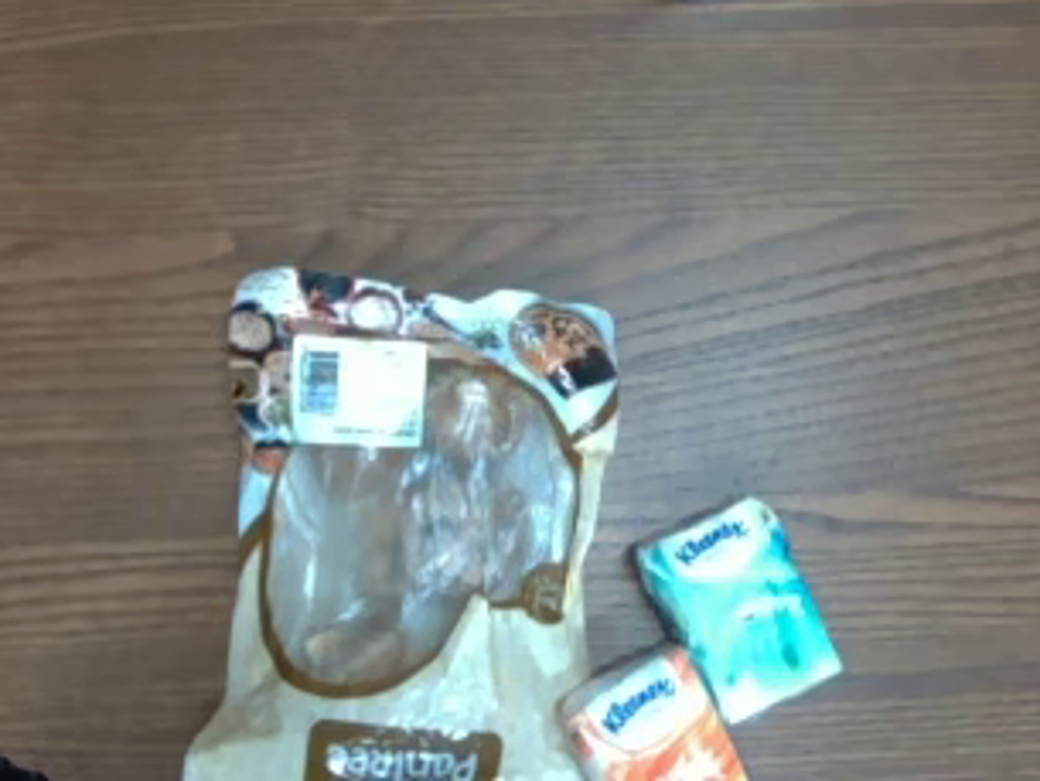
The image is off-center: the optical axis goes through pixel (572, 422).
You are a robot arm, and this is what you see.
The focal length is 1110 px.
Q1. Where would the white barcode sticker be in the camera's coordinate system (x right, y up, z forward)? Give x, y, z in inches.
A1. (-3.1, 0.5, 16.1)

